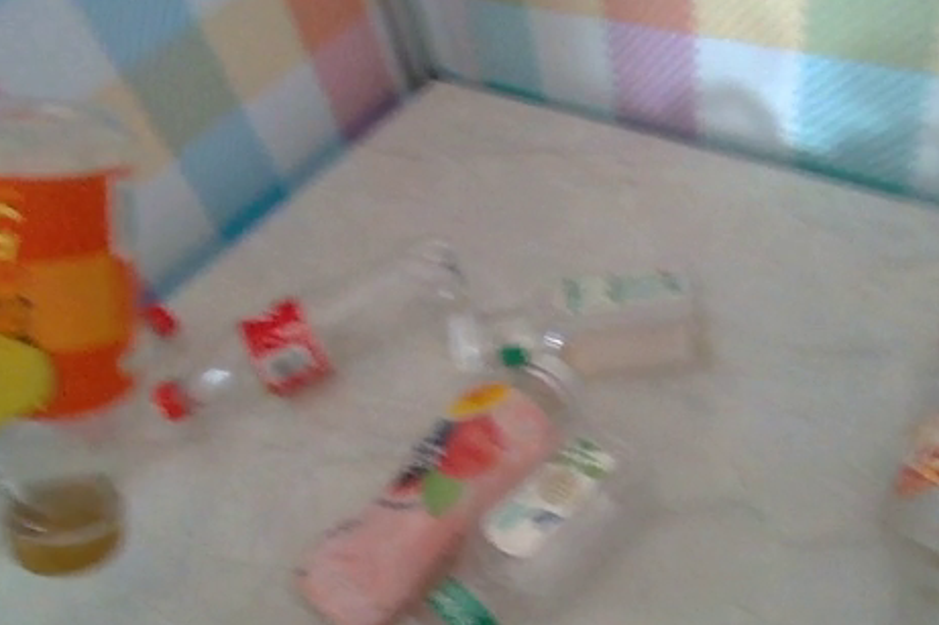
Lengthwise, the pink peach-labelled bottle comes in at around 20.4 centimeters.
The pink peach-labelled bottle lies at roughly 42.4 centimeters from the camera.
